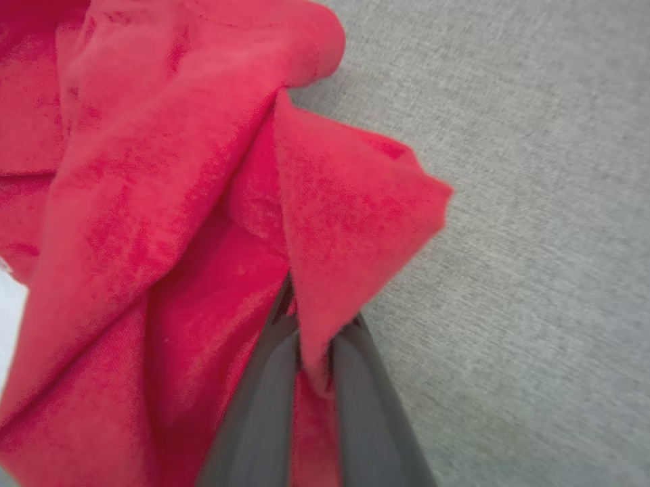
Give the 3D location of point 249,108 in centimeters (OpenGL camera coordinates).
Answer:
(-2.2, 3.8, -9.3)

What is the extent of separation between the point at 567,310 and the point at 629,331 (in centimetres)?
2.0

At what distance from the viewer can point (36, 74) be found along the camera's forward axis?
12.7 cm

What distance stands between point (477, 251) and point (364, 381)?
0.244 feet

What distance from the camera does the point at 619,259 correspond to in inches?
4.44

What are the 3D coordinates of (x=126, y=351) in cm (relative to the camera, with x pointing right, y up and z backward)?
(-5.6, -3.1, -9.0)

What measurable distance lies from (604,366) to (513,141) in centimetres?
8.1

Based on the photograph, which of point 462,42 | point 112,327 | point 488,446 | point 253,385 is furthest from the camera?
point 462,42

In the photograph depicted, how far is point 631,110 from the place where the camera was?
0.395 ft

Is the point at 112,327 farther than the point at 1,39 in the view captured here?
No

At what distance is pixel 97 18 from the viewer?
0.370 feet

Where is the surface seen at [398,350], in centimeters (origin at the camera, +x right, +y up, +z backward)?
(2.5, -3.7, -11.8)

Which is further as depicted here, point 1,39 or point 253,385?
point 1,39

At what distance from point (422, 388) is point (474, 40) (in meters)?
0.133

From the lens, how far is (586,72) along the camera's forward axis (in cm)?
12.5

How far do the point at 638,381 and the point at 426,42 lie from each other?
0.140 meters

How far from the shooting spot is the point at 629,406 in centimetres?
10.7

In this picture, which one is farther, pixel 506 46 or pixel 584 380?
pixel 506 46

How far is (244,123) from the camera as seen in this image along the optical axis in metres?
0.093

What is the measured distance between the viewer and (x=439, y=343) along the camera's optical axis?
117 millimetres

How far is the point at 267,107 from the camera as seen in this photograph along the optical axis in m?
0.096

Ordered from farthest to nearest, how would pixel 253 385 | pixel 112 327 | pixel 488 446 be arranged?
pixel 488 446 → pixel 112 327 → pixel 253 385

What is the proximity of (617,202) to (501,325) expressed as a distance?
5.8 cm
